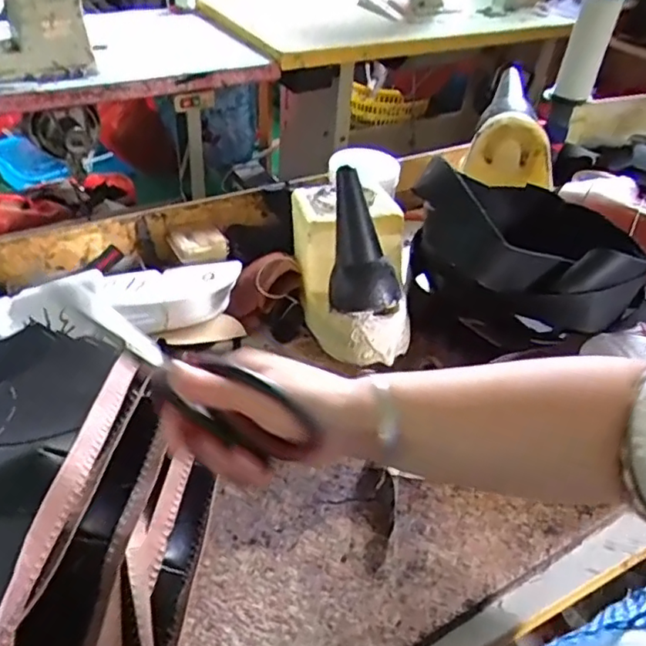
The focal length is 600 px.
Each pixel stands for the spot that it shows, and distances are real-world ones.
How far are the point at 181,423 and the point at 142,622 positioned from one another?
4.64 inches

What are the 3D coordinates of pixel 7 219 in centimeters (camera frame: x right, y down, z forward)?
(-103.4, -33.9, 195.7)

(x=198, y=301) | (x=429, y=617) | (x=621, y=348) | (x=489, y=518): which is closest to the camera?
(x=429, y=617)

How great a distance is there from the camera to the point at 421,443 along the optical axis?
1.206 feet

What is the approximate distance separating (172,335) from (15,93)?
903 mm

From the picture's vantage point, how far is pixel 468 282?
1.764 feet

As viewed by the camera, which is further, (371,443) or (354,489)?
(354,489)

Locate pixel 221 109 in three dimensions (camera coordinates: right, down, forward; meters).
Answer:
(-0.330, -0.693, 1.944)

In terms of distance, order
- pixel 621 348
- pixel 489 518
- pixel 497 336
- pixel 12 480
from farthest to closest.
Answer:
pixel 497 336, pixel 621 348, pixel 489 518, pixel 12 480

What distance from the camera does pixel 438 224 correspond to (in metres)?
0.560

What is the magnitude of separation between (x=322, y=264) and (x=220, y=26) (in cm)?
167.1

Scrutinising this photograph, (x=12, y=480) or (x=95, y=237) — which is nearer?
(x=12, y=480)

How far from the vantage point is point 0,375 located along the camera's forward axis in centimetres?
45.2

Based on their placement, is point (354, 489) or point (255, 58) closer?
point (354, 489)

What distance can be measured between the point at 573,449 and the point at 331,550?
0.191 m

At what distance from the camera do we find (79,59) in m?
1.331

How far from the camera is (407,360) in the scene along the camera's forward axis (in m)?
0.604

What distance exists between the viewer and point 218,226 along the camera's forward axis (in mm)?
760

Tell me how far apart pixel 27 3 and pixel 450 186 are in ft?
3.832

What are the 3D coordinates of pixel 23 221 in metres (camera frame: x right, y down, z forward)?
(-0.984, -0.333, 1.965)

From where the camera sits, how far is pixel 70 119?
1.604 metres

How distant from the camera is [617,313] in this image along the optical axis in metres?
0.544

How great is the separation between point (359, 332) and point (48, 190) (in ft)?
6.304
